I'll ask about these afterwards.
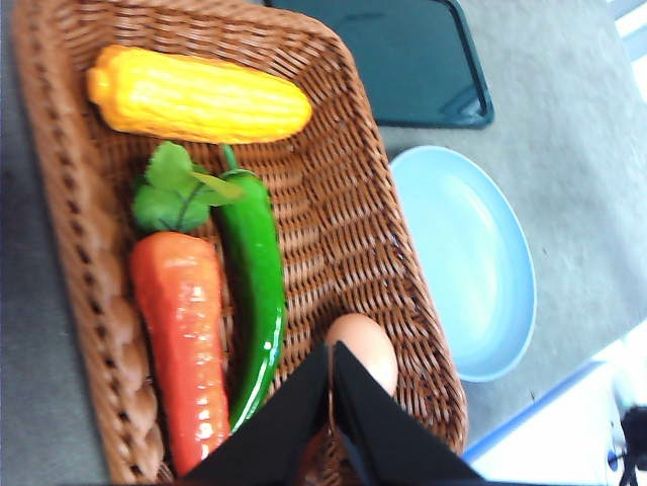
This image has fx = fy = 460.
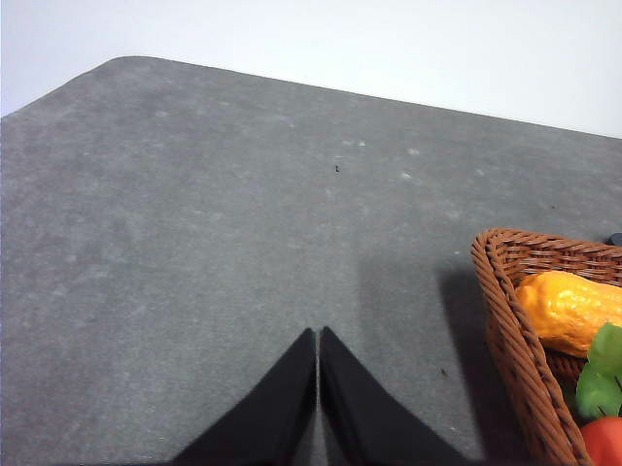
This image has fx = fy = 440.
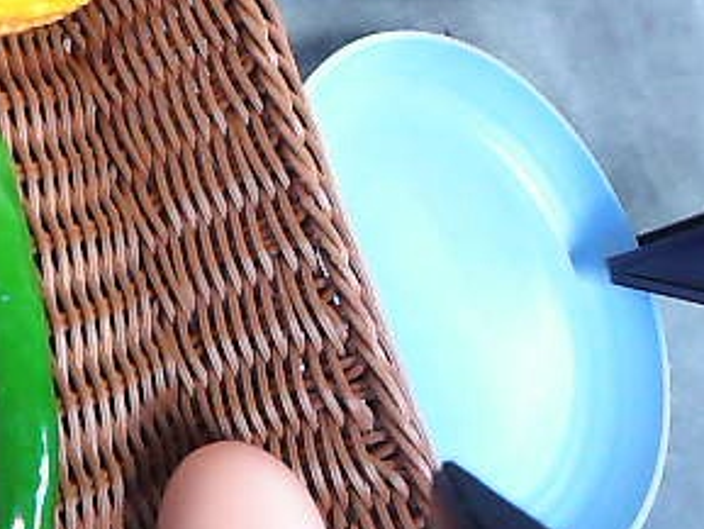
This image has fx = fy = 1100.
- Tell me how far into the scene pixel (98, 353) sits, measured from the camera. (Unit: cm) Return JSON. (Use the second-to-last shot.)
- {"value_cm": 24.7}
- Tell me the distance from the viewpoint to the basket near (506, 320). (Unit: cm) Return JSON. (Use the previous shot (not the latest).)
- {"value_cm": 22.6}
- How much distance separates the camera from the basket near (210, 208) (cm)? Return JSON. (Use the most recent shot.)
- {"value_cm": 31.5}
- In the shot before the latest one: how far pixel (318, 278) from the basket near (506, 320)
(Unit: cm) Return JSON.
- {"value_cm": 14.4}
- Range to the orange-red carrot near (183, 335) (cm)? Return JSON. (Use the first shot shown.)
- {"value_cm": 22.1}
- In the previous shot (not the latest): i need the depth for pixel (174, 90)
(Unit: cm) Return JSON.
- {"value_cm": 60.7}
